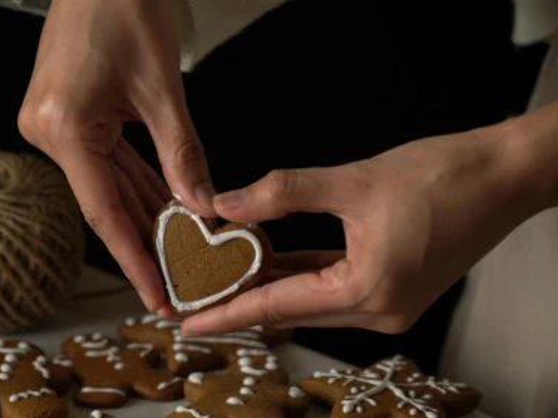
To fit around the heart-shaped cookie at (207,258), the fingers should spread 51 millimeters.
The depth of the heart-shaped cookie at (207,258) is 961 millimeters.
